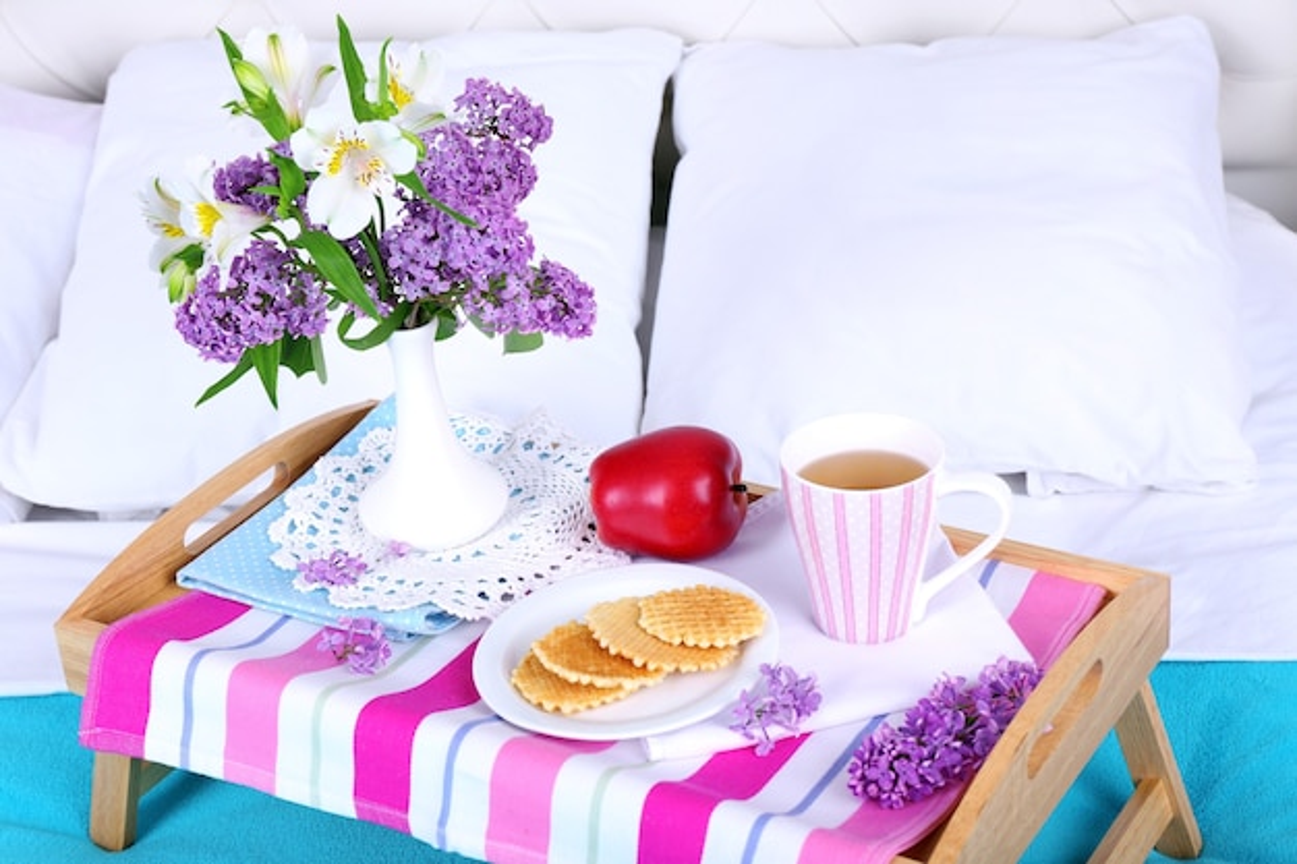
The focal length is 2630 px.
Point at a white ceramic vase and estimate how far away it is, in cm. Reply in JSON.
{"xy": [429, 463], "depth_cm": 151.3}
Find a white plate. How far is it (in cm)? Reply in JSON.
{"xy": [639, 705], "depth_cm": 136.3}
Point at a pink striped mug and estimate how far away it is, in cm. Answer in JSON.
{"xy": [875, 521], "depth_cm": 135.1}
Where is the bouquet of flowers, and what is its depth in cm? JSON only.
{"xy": [357, 214], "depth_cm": 135.9}
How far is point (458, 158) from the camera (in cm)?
141.3
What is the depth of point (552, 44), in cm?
211.8
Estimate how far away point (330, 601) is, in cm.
147.2
